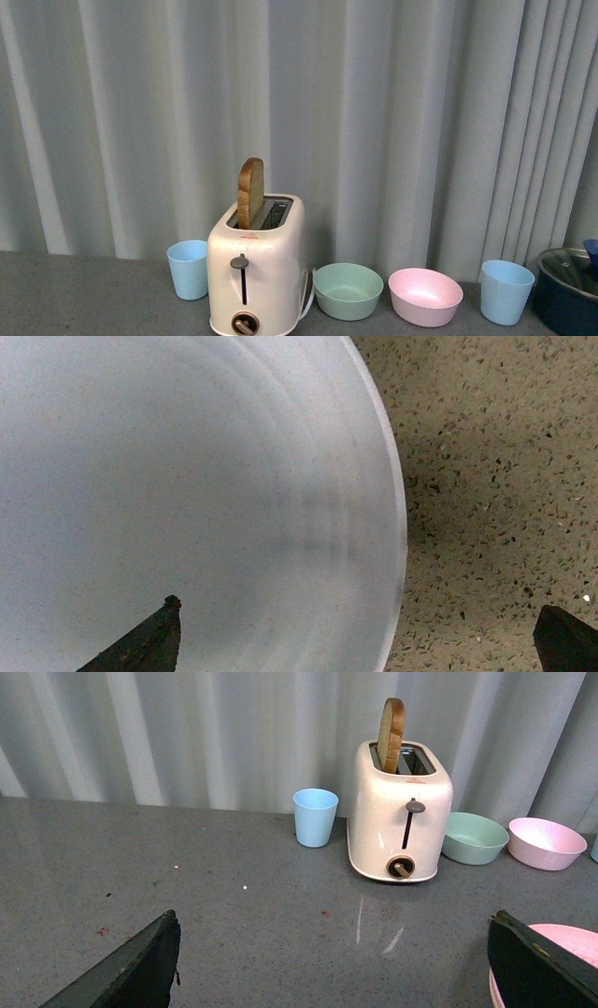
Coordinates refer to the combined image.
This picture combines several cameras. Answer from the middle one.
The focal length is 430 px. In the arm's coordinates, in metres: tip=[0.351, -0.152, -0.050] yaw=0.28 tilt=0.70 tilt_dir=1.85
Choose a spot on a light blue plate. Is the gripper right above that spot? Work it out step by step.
Light blue plate: at (167, 441)
Where the gripper would land: (341, 612)
Error right in the picture ≈ -0.060 m
Error up in the picture ≈ 0.057 m
Picture right, in the arm's axes = (cos(yaw), sin(yaw)) = (cos(0.28), sin(0.28)) = (0.961, 0.276)
Picture up, in the arm's axes = (-sin(yaw), cos(yaw)) = (-0.276, 0.961)
Move = error right × picture right + error up × picture up = -0.060 × (0.961, 0.276) + 0.057 × (-0.276, 0.961) = (-0.073, 0.038) m
Goal = tip + move = (0.351, -0.152) + (-0.073, 0.038) = (0.278, -0.114) m
Distance to move = √((-0.073)² + 0.038²) = 0.082 m
Lined up (within 0.02 m)? 0.082 ≥ 0.02, so no
